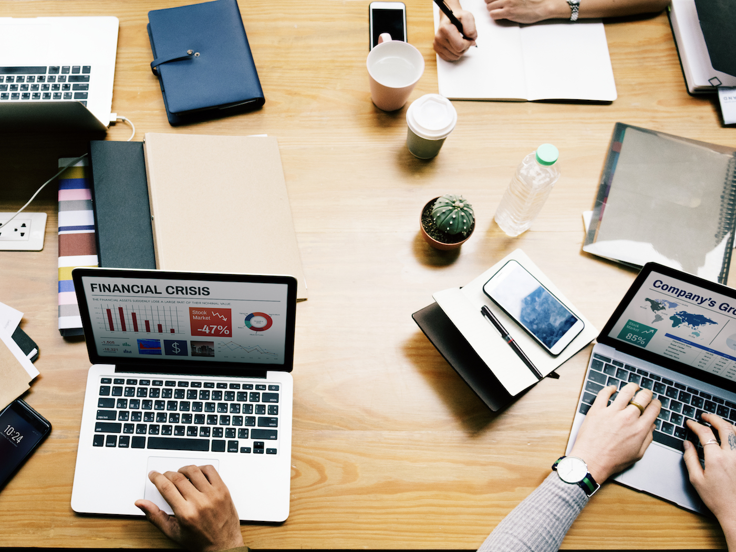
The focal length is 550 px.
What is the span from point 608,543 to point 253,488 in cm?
58

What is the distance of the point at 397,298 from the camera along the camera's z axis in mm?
1044

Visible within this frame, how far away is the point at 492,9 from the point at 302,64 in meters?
0.45

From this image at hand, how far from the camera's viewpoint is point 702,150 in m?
1.19

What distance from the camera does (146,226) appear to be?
3.26 feet

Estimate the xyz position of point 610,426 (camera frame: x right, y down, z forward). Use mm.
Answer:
(407, 253, 939)

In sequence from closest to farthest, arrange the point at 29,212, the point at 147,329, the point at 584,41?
the point at 147,329
the point at 29,212
the point at 584,41

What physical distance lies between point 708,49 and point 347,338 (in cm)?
100

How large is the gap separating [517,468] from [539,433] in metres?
0.07

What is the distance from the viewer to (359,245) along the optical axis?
3.53 ft

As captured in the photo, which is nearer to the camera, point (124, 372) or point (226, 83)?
point (124, 372)

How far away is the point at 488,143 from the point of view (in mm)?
1171

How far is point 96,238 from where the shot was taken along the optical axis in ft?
3.25

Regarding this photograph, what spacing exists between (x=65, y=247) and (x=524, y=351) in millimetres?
849

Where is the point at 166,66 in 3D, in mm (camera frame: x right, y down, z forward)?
(-423, -439, 1136)

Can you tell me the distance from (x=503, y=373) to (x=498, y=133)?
536mm

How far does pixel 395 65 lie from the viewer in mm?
1159

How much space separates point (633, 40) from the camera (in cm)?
129

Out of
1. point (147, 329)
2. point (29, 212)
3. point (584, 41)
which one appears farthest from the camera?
point (584, 41)

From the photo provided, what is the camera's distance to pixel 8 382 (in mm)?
919

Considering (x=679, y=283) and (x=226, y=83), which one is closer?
(x=679, y=283)

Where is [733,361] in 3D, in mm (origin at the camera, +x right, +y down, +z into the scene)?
(619, 144, 951)
